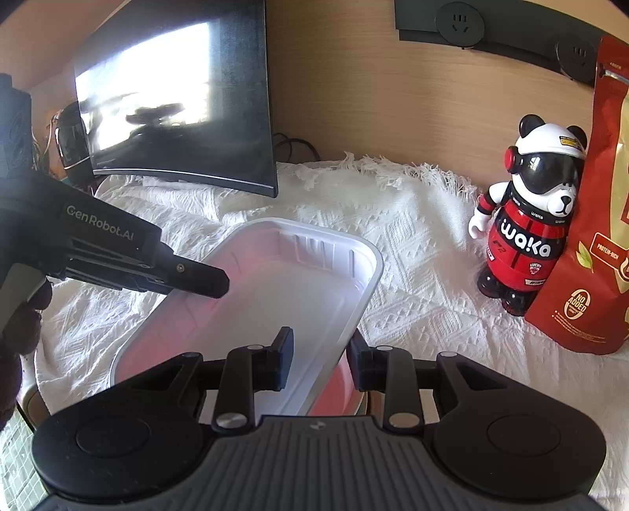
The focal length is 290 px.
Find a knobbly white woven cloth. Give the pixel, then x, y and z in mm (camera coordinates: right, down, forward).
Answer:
(413,256), at (125, -13, 368)

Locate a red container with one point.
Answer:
(338, 389)

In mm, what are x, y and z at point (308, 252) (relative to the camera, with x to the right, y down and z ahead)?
(-6, -9, 198)

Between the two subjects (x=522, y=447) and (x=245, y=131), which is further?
(x=245, y=131)

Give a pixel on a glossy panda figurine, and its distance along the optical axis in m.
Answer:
(527,224), 0.241 m

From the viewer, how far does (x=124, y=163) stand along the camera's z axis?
57.3 cm

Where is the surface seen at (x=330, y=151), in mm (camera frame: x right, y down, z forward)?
(22, -189, 460)

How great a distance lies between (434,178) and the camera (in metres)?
0.376

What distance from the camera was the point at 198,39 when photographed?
1.017ft

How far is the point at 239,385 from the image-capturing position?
0.070 m

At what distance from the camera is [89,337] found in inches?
13.17

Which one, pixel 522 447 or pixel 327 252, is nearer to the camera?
pixel 522 447

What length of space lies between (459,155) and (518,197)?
0.450 ft

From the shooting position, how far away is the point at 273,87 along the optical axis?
43.4cm

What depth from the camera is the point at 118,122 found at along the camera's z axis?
505 mm

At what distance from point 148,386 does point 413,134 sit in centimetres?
42.0

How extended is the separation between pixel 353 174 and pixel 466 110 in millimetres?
191

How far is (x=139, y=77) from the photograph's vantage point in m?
0.404

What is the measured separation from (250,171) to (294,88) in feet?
0.549

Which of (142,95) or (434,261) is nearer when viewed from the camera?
(434,261)
